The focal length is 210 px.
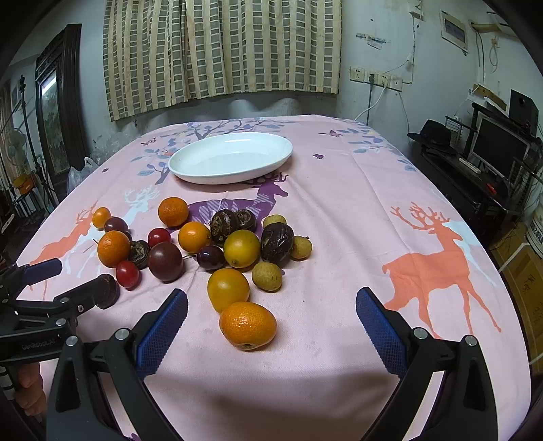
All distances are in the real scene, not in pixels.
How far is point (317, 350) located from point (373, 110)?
127.9cm

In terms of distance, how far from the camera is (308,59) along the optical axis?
29.09 inches

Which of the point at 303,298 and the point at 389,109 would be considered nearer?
the point at 303,298

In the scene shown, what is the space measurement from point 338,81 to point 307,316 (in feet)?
3.500

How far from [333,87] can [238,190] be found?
888mm

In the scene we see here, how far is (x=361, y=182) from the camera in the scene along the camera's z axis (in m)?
0.338

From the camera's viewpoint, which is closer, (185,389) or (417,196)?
(185,389)

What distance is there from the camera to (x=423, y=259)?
0.201 meters

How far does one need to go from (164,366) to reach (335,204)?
289mm

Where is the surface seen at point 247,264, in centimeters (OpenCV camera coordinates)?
(-2.5, 3.3, 20.2)

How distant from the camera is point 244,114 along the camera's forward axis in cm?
105.8

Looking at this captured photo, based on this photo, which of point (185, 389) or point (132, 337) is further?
point (185, 389)

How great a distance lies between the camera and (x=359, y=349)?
14.2 centimetres

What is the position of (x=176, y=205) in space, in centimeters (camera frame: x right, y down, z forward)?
(-12.9, -3.4, 25.9)

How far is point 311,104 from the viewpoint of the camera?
1008 mm

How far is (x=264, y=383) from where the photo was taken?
128mm

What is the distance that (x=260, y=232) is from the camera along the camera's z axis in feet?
0.843

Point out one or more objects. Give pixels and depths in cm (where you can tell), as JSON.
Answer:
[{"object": "checked curtain", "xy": [221, 48]}, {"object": "mandarin", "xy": [248, 325], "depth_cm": 13.3}, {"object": "white oval dish", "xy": [231, 158], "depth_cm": 43.0}, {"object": "monitor", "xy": [497, 146]}]
